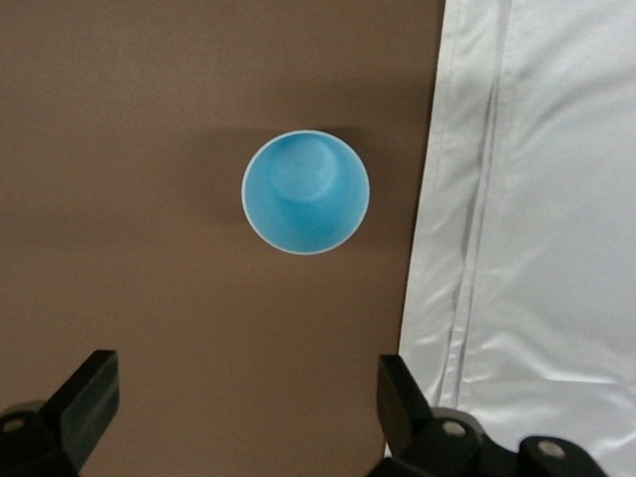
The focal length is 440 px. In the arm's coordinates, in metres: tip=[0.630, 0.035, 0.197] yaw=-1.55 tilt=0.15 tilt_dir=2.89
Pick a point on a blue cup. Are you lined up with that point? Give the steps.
Blue cup: at (306, 191)
Spot straight below the gripper: (273, 227)
Error right in the image ≈ 0.027 m
Error up in the image ≈ 0.029 m
Image right, in the arm's axes = (cos(yaw), sin(yaw)) = (cos(-1.55), sin(-1.55)) = (0.021, -1.000)
Image up, in the arm's axes = (-sin(yaw), cos(yaw)) = (1.000, 0.021)
Move = error right × image right + error up × image up = 0.027 × (0.021, -1.000) + 0.029 × (1.000, 0.021) = (0.030, -0.026) m
New position = tip + move = (0.630, 0.035) + (0.030, -0.026) = (0.660, 0.009) m
Length of the move = √(0.030² + (-0.026)²) = 0.040 m
Lined up (within 0.02 m)? 0.040 ≥ 0.02, so no
